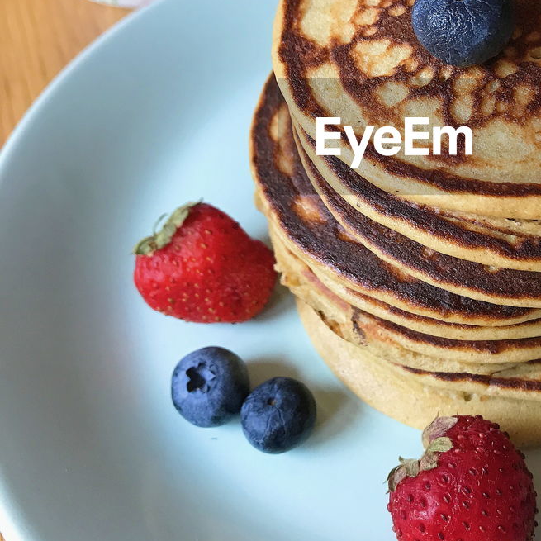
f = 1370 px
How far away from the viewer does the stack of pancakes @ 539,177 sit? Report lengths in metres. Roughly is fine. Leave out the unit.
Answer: 0.25
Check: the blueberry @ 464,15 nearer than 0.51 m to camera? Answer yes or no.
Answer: Yes.
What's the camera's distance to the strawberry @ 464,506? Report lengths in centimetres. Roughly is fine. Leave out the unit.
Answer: 24
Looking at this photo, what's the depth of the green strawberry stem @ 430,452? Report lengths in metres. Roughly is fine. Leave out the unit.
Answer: 0.25
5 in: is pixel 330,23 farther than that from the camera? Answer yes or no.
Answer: Yes.
